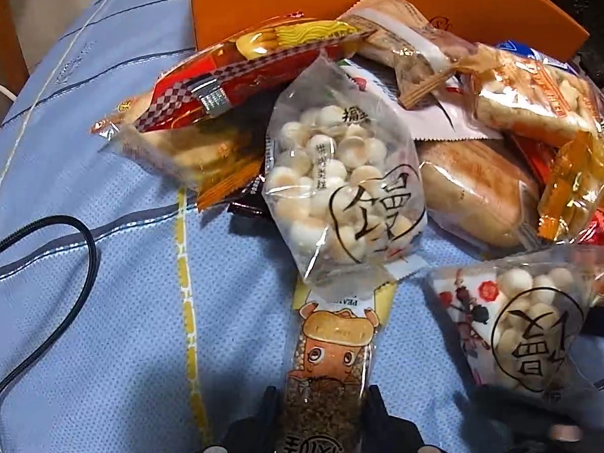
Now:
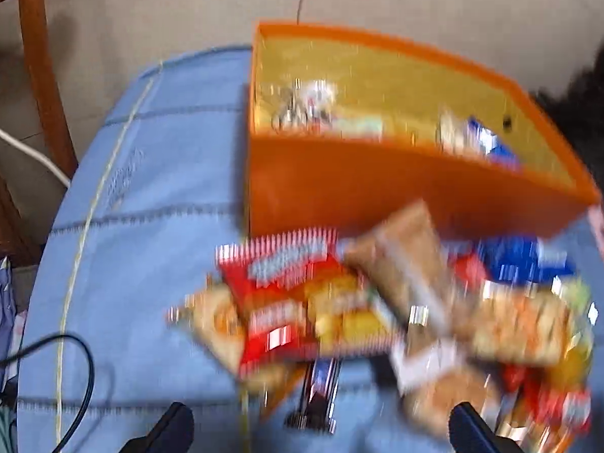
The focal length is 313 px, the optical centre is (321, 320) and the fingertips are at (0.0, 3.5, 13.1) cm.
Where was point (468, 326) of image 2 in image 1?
[471, 63]
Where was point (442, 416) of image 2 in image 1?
[469, 184]
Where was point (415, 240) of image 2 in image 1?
[385, 5]
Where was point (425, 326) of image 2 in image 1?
[416, 60]
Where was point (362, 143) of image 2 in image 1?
out of view
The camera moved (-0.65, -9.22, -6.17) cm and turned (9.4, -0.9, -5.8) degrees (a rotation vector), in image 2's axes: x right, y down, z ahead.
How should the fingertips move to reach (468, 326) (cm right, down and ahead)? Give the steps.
Match in image 1: (471, 63)
Lens distortion: too large to triangulate
Depth ≈ 16.7 cm
Right of the camera ≈ 8.5 cm
Down from the camera ≈ 0.4 cm
Offset = (right, down, depth) - fingertips = (8.5, 0.4, 16.7) - (0.0, 3.5, 13.1) = (8.5, -3.1, 3.6) cm
If I closed now, would that point be between the fingertips? no
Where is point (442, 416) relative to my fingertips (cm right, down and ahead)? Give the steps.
Match in image 1: (469, 184)
Lens distortion: too large to triangulate
Depth ≈ 17.9 cm
Right of the camera ≈ 7.6 cm
Down from the camera ≈ 6.0 cm
Offset = (right, down, depth) - fingertips = (7.6, 6.0, 17.9) - (0.0, 3.5, 13.1) = (7.6, 2.5, 4.8) cm
If I closed now, would that point be between the fingertips? no
